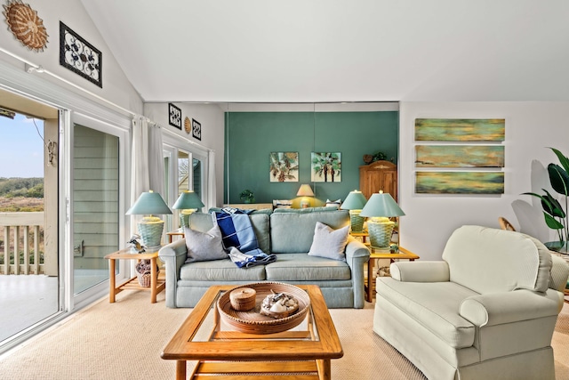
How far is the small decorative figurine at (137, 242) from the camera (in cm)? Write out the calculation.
Endpoints: (133, 234), (141, 253)
True size ≈ 21.3 cm
Size in pixels = √((141 − 133)² + (253 − 234)²) = 21 px
Focal length ≈ 310 px
Distance from the camera = focal length × true size ÷ size in pixels = 310 × 21.3 ÷ 21 = 314.4 cm
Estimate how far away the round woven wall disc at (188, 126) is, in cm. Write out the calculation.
Endpoints: (187, 116), (188, 134)
True size ≈ 25.2 cm
Size in pixels = √((188 − 187)² + (134 − 116)²) = 18 px
Distance from the camera = focal length × true size ÷ size in pixels = 310 × 25.2 ÷ 18 = 434.0 cm
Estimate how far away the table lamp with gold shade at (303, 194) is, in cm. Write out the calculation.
Endpoints: (304, 183), (304, 208)
True size ≈ 31.9 cm
Size in pixels = 208 − 183 = 25 px
Distance from the camera = focal length × true size ÷ size in pixels = 310 × 31.9 ÷ 25 = 395.6 cm
